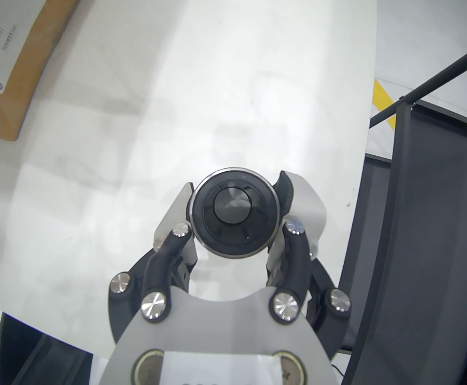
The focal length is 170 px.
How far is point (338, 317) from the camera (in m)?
0.061
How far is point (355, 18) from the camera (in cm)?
17.9
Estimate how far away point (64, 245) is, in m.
0.169
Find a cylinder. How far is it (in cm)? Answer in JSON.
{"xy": [234, 209], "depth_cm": 10.3}
